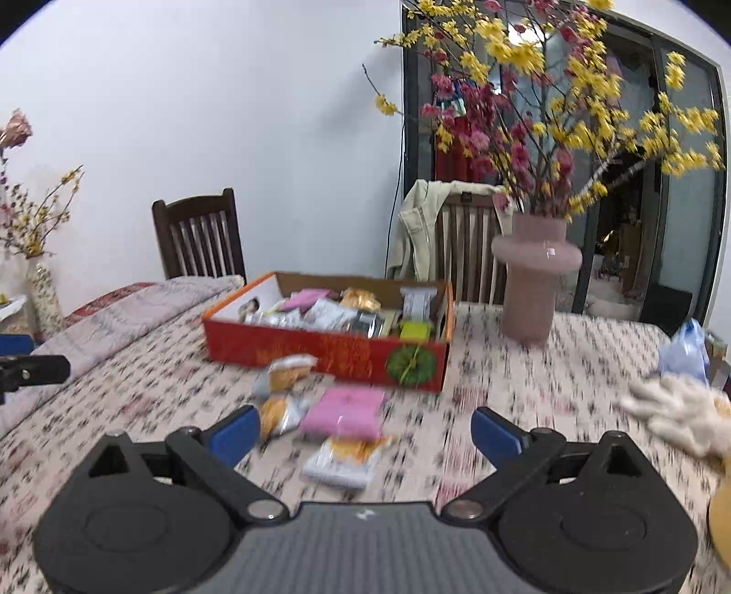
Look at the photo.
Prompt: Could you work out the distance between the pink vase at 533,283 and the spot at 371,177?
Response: Approximately 150.0 cm

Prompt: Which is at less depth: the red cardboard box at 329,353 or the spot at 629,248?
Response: The red cardboard box at 329,353

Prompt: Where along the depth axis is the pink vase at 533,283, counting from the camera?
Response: Approximately 45.0 cm

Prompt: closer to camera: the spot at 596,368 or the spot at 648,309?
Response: The spot at 596,368

